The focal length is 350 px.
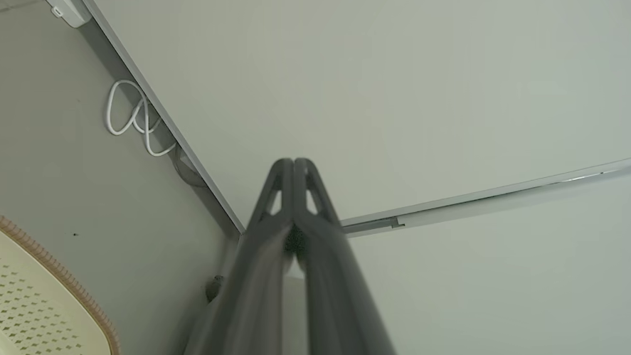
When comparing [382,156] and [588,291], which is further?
[588,291]

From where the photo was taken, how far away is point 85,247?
577mm

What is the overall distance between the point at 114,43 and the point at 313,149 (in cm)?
46.3

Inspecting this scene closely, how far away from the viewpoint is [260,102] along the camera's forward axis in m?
0.71

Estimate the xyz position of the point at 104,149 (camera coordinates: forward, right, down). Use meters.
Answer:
(0.654, -0.409, -0.053)

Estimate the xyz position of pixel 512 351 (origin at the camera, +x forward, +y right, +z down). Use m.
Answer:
(1.204, 0.656, 0.577)

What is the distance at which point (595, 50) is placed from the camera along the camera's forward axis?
24.10 inches

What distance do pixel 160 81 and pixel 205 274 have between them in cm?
47.8

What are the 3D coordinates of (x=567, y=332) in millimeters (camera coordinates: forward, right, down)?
(1118, 785, 483)

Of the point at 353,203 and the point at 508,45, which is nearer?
the point at 508,45

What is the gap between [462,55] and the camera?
0.63 meters

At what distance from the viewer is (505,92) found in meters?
0.67

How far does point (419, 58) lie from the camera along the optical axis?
2.094 ft

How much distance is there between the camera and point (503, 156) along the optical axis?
2.496ft

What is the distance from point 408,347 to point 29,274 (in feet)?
3.87

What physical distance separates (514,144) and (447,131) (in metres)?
0.15

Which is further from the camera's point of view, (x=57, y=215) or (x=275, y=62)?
(x=275, y=62)

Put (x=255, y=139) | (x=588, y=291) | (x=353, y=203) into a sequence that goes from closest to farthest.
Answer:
(x=255, y=139) < (x=353, y=203) < (x=588, y=291)

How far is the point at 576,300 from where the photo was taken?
1.02m

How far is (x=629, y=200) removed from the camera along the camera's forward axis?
80.2cm

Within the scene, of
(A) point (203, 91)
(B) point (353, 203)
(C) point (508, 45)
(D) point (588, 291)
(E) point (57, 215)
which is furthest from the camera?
(D) point (588, 291)

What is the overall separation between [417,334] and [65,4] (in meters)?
1.31

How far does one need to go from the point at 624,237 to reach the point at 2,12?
1391 mm
